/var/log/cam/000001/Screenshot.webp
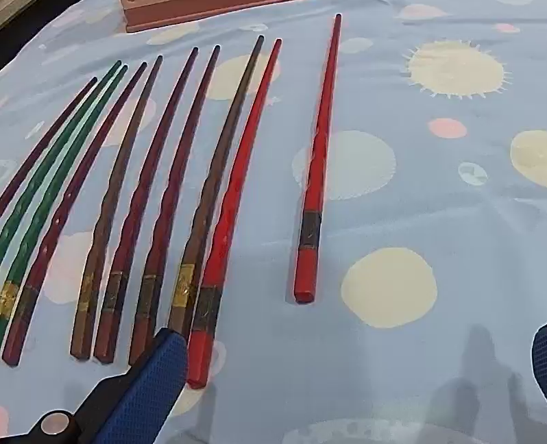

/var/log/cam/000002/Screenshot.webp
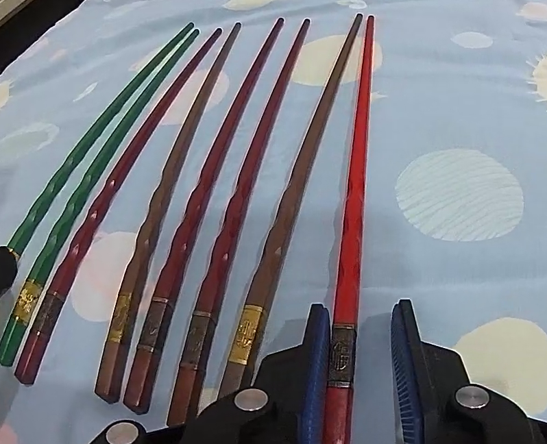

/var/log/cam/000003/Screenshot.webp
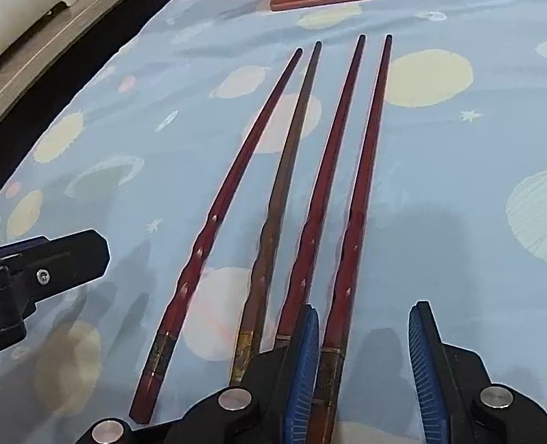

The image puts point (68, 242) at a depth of 0.148 m.
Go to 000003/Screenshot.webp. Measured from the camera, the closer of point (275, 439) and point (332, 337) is point (275, 439).
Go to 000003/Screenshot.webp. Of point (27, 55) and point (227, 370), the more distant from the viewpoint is point (27, 55).
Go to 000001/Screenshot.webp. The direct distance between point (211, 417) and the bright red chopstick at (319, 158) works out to 0.126 m.
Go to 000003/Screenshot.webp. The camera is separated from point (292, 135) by 0.220 m.
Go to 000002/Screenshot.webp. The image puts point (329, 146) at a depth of 0.179 m.
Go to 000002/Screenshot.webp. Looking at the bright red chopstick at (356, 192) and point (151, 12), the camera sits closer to the bright red chopstick at (356, 192).
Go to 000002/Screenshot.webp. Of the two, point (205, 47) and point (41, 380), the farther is point (205, 47).
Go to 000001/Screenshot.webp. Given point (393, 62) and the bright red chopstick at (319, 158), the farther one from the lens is point (393, 62).
